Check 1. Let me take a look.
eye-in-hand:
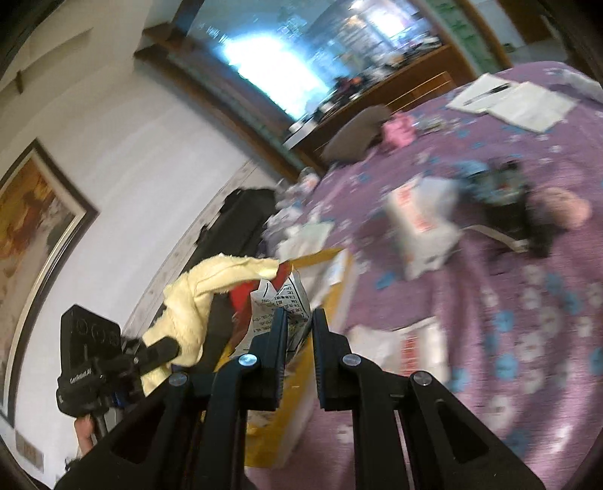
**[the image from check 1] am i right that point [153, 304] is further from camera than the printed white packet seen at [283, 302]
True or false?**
True

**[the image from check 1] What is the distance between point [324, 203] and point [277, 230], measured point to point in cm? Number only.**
51.5

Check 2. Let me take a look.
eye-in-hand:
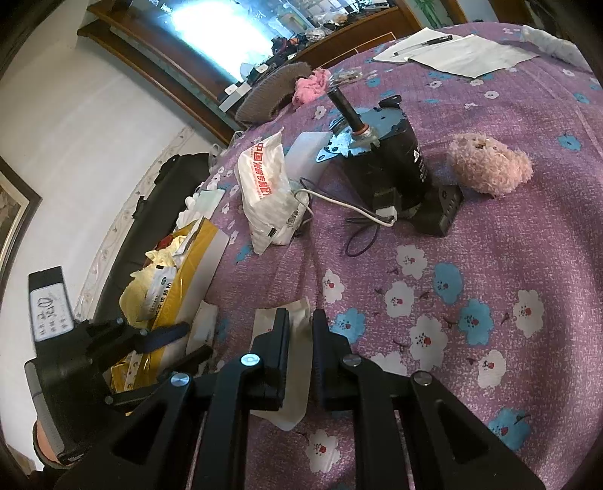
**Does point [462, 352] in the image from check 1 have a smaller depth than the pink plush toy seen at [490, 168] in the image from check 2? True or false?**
False

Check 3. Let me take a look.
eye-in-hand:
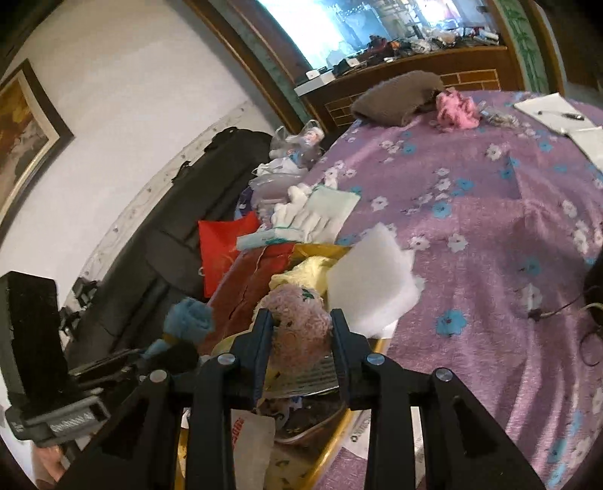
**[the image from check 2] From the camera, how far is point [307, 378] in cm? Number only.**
11.5

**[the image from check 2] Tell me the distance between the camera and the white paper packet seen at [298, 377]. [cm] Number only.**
11.6

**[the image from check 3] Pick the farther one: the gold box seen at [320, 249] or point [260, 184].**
point [260, 184]

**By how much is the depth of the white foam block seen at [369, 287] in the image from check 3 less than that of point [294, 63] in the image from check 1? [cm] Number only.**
104.4

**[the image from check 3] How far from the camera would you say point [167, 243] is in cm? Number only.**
97.1

